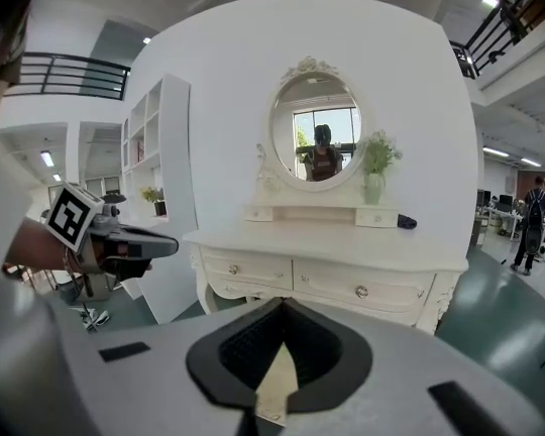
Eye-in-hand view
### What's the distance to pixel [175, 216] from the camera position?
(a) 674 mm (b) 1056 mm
(b) 1056 mm

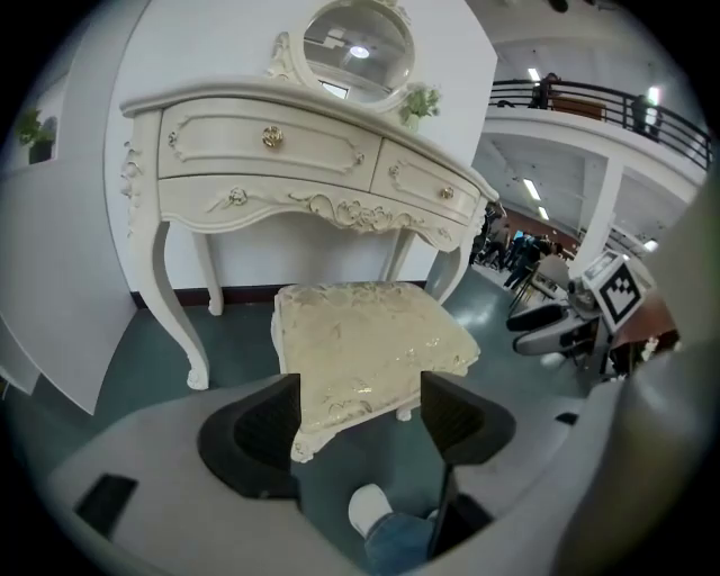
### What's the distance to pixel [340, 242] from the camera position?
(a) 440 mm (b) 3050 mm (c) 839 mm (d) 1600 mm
(c) 839 mm

